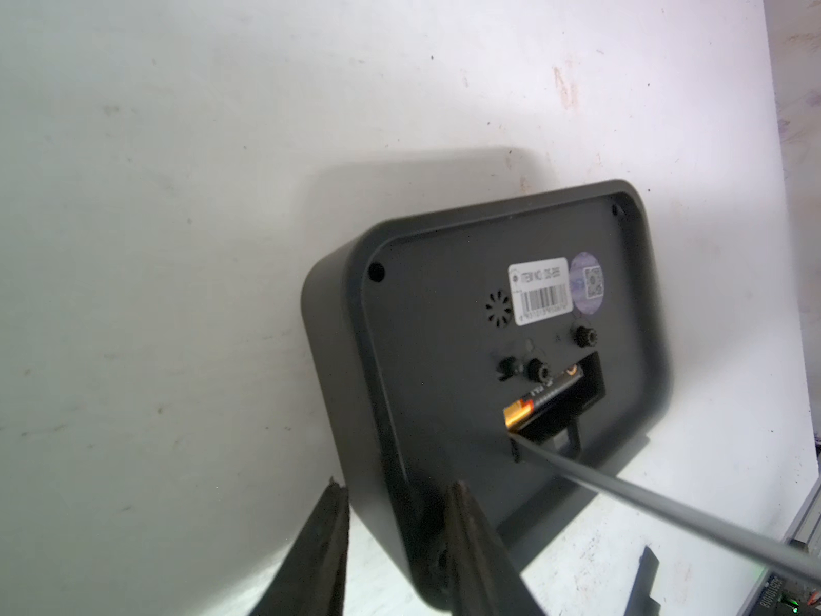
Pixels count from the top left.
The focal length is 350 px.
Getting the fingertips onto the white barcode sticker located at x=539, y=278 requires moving 52 mm right, 38 mm up and 55 mm forward.
